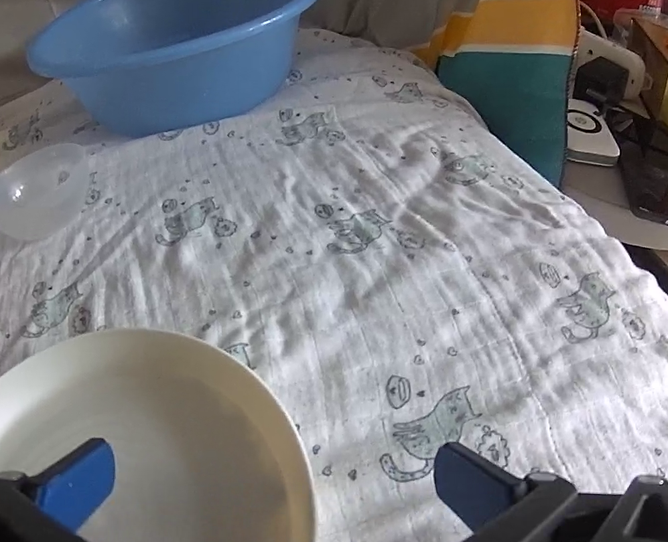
- In this picture, how far from the camera is the spot at [118, 110]? (Unit: centimeters) Answer in a sentence.
- The estimated depth of the spot at [118, 110] from the camera is 37.3 centimetres.
- In this picture, how far from the camera is the spot at [337, 232]? (Unit: centimeters) Answer in a sentence.
- The estimated depth of the spot at [337, 232] from the camera is 28.9 centimetres.
- In this picture, how far from the camera is the spot at [440, 249]? (Unit: centimeters) Answer in a sentence.
- The estimated depth of the spot at [440, 249] from the camera is 26.9 centimetres.
- In this picture, how far from the camera is the spot at [189, 329]? (Unit: centimeters) Answer in a sentence.
- The estimated depth of the spot at [189, 329] from the camera is 24.4 centimetres.
- In this picture, how far from the camera is the spot at [153, 135]? (Unit: centimeters) Answer in a sentence.
- The estimated depth of the spot at [153, 135] from the camera is 39.3 centimetres.
- In this picture, how far from the camera is the spot at [277, 194]? (Unit: centimeters) Answer in a sentence.
- The estimated depth of the spot at [277, 194] from the camera is 32.1 centimetres.
- depth from camera for the spot at [175, 120]
(Unit: centimeters) Answer in a sentence.
- Measured from the camera, the spot at [175, 120] is 38.7 centimetres away.
- how far away is the spot at [118, 110] from the spot at [189, 329]
(Unit: centimeters) Answer in a sentence.
- The spot at [189, 329] and the spot at [118, 110] sit about 23.5 centimetres from each other.
